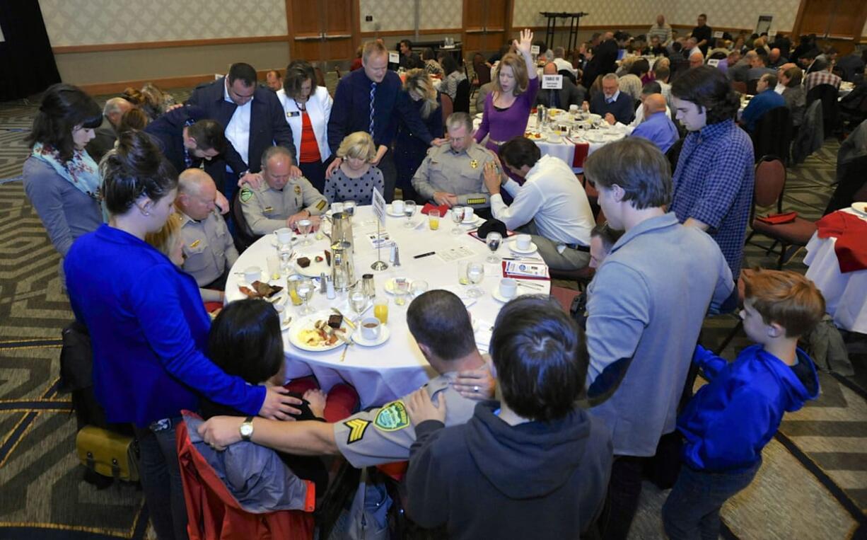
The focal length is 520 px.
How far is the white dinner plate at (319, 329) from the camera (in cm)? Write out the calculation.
Edge pixels: (288, 339), (347, 324)
Real size ~ 29.4 cm
Size in the image = sqrt((347 - 288)**2 + (339 - 324)**2) = 61 px
Depth = focal length * real size / size in the image = 520 * 29.4 / 61 = 250.6 cm
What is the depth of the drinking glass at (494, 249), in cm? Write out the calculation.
Edge pixels: (494, 232), (494, 263)
Real size ~ 19.2 cm
Size in the image = 263 - 232 = 31 px
Depth = focal length * real size / size in the image = 520 * 19.2 / 31 = 322.1 cm
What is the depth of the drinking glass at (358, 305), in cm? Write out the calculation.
Edge pixels: (357, 290), (357, 319)
Real size ~ 14.6 cm
Size in the image = 319 - 290 = 29 px
Depth = focal length * real size / size in the image = 520 * 14.6 / 29 = 261.8 cm
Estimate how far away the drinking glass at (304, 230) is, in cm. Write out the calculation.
Edge pixels: (306, 219), (306, 245)
Real size ~ 17.7 cm
Size in the image = 245 - 219 = 26 px
Depth = focal length * real size / size in the image = 520 * 17.7 / 26 = 354.0 cm
